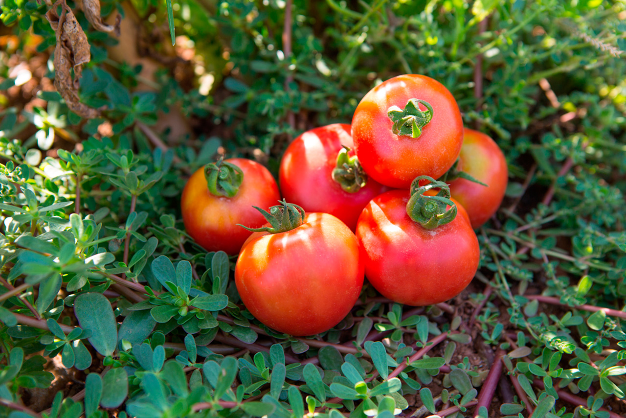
How wide does the hand have to open to take the reddish plant stem at pixel (249, 346)?
=> 0.4 cm
will need to grip the green leaf at pixel (97, 321), how wide is it
=> 1.8 cm
Is the tomato with green calyx at pixel (300, 271) more than 4 cm in width?
=> Yes
